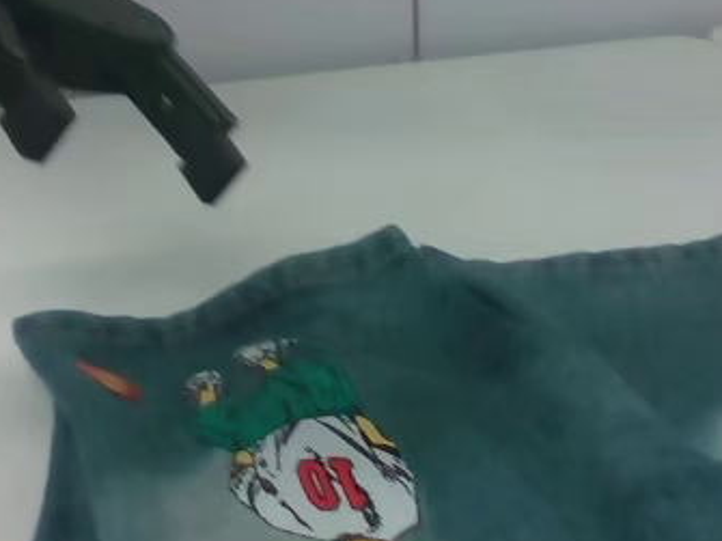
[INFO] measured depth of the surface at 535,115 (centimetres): 75.6
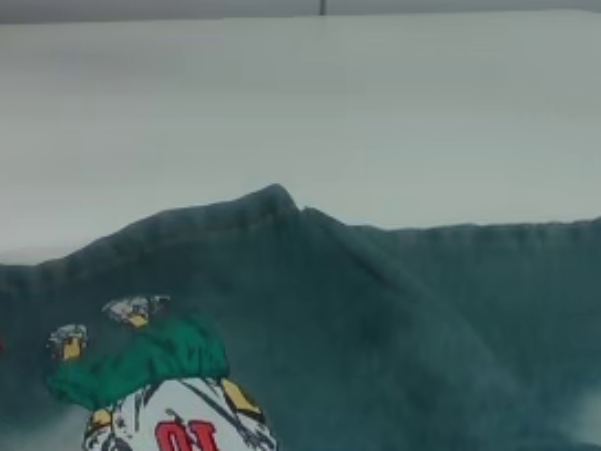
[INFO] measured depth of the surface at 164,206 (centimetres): 59.7
